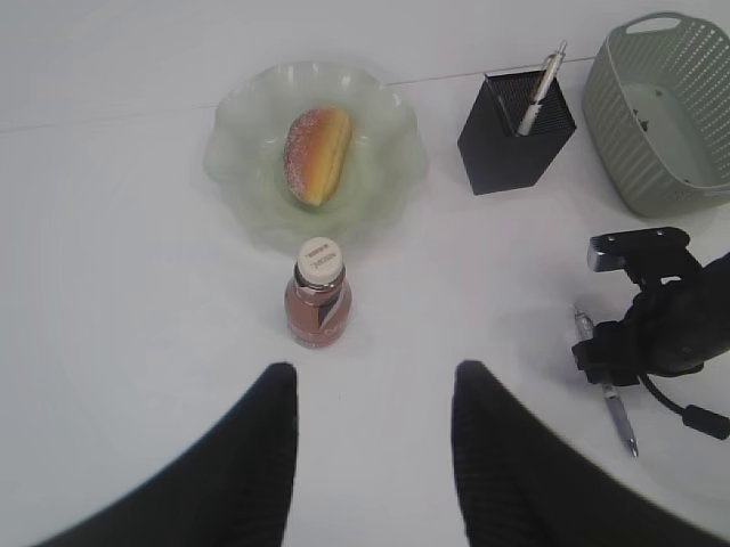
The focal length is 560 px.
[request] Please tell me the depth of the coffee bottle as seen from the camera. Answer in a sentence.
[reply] The distance from the camera to the coffee bottle is 42.0 cm.
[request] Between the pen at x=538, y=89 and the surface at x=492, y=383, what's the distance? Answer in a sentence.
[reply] Measured point to point, the pen at x=538, y=89 and the surface at x=492, y=383 are 47.9 cm apart.
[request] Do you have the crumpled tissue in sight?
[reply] no
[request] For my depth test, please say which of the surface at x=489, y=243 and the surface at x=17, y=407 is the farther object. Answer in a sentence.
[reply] As for the surface at x=489, y=243 and the surface at x=17, y=407, the farther away is the surface at x=489, y=243.
